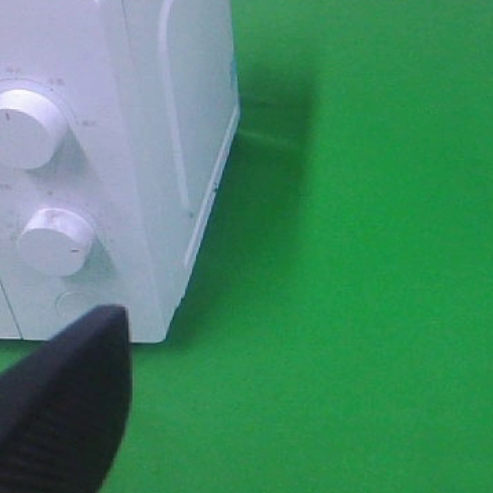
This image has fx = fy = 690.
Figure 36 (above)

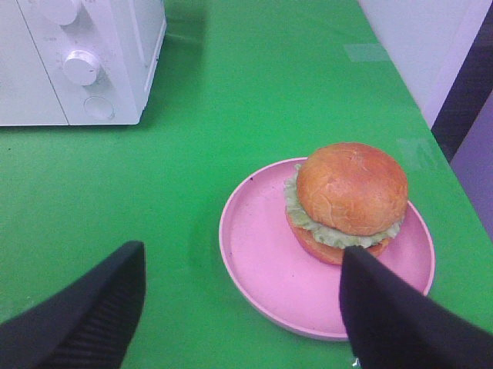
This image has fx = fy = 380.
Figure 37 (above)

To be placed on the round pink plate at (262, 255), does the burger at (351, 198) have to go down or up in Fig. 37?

down

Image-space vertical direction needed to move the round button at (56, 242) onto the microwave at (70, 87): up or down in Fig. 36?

up

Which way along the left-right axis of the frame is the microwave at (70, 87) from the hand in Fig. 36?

left

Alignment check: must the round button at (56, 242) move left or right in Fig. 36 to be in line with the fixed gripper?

right

